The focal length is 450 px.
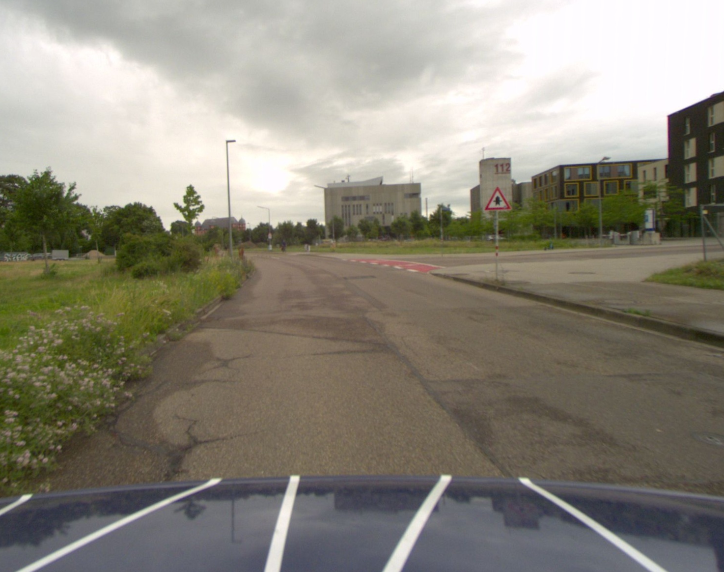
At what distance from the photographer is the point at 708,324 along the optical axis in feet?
27.8

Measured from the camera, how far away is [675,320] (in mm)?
8941

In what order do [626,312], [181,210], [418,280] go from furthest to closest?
[181,210], [418,280], [626,312]

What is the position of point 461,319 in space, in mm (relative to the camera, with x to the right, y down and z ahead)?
(2004, 674, 10138)

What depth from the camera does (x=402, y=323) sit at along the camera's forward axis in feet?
31.3

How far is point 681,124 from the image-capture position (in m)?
62.5

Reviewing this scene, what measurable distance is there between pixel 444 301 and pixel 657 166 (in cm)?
8988

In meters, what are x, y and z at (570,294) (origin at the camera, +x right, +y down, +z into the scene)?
(5.28, 0.17, 12.84)

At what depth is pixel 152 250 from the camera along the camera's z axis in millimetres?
21353

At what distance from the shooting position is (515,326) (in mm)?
9435

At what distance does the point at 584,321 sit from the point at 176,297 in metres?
8.13

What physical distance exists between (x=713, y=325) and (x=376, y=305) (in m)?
6.73

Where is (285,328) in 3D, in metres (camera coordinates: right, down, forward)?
(-1.65, 0.86, 9.07)

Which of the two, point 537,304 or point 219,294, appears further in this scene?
point 219,294

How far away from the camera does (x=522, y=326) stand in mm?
9416

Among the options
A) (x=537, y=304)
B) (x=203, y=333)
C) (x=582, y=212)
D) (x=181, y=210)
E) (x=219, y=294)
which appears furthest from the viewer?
(x=582, y=212)

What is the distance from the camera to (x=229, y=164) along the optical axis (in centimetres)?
2661

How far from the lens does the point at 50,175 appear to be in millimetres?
19063

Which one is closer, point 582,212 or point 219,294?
point 219,294

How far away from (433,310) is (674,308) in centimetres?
466

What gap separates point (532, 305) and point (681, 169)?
213 feet

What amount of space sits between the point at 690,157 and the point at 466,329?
67.4m
